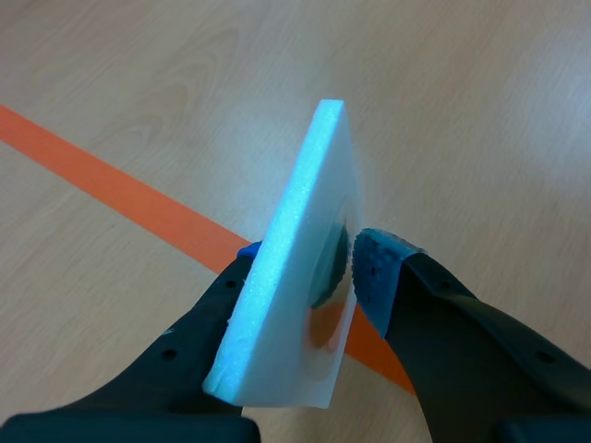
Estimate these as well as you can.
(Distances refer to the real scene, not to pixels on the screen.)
Query: What's the length of the vector from pixel (266,171) to pixel (524,27)?
Result: 6.4 in
Query: Tell me by how much pixel (524,27) is farther from the camera than pixel (107,365).
Result: 1.6 in
Query: how much behind pixel (460,135) is pixel (249,98)
Result: 1.2 in
Query: How far does pixel (293,106) lie from the point of view of this shot?
Result: 7.8 in
Query: How far into the scene is pixel (266,171), counting from the camera?
Result: 7.2 in
Query: How far away from the viewer does pixel (502,22) sit?
Result: 7.8 in
